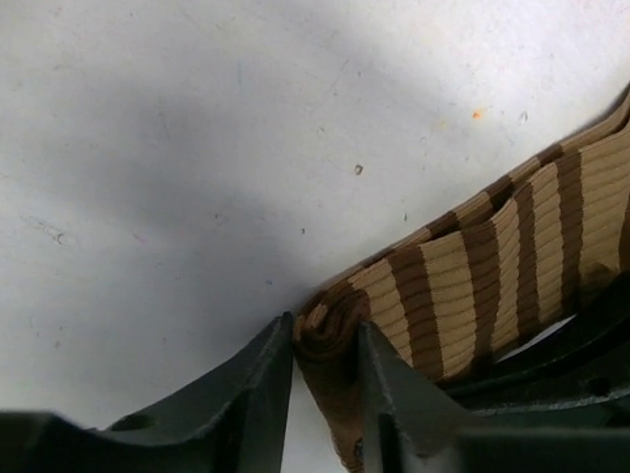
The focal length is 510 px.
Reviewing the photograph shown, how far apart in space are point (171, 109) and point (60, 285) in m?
0.047

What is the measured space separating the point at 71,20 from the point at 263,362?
76 mm

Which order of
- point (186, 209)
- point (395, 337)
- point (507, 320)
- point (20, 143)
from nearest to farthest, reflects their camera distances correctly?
point (20, 143) → point (186, 209) → point (395, 337) → point (507, 320)

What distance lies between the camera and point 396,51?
13.5cm

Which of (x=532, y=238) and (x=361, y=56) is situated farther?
(x=532, y=238)

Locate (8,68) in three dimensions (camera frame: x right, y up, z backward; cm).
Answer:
(-5.6, 3.1, -9.9)

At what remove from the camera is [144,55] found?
0.109 m

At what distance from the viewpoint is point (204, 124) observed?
119mm

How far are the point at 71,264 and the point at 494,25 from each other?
0.129 metres

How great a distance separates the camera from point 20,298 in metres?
0.115

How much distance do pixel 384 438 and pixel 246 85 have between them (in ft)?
0.283

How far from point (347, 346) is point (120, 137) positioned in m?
0.083

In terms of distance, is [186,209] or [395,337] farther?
[395,337]

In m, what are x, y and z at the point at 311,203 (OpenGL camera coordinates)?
(-0.001, 0.009, -0.141)

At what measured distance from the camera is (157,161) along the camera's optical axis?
4.64 inches

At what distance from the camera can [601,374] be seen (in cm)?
16.1

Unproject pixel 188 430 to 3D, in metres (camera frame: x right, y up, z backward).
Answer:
(-0.017, -0.026, -0.069)

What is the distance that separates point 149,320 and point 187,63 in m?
0.063

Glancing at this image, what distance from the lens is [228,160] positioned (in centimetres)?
12.5

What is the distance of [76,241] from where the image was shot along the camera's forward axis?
0.381ft

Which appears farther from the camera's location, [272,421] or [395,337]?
[395,337]

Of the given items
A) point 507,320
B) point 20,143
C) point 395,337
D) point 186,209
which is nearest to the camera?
point 20,143

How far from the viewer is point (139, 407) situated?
0.139 meters
